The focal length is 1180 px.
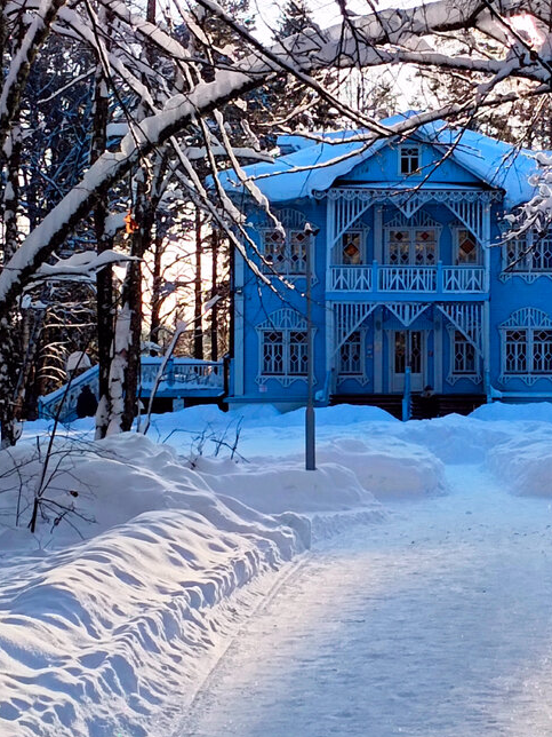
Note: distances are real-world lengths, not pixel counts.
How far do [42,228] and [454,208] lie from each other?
25536 millimetres

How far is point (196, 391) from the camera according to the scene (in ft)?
120

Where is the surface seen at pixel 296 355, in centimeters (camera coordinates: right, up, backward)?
(63, 41, -3570)

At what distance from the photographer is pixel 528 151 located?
1844cm

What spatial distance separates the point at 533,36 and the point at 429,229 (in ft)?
90.3

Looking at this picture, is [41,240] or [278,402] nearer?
[41,240]

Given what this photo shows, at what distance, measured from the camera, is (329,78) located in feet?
29.0

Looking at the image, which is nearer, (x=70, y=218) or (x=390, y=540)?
(x=70, y=218)

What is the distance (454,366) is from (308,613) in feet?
88.6

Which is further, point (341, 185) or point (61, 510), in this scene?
point (341, 185)

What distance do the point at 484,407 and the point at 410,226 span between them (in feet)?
23.2

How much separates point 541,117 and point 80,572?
649cm

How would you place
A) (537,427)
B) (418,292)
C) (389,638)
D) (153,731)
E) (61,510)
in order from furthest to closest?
(418,292)
(537,427)
(61,510)
(389,638)
(153,731)

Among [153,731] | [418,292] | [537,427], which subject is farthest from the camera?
[418,292]

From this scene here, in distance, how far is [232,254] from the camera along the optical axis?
3302cm

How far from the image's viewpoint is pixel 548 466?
752 inches

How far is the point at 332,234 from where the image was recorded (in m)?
34.6

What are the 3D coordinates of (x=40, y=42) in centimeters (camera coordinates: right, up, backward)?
(-204, 283, -1030)

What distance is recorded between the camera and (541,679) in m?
7.24

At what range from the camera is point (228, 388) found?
3582cm

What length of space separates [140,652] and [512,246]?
30.1 metres

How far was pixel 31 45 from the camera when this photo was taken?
10306 mm

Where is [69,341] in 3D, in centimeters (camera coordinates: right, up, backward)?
(-401, 54, -2340)
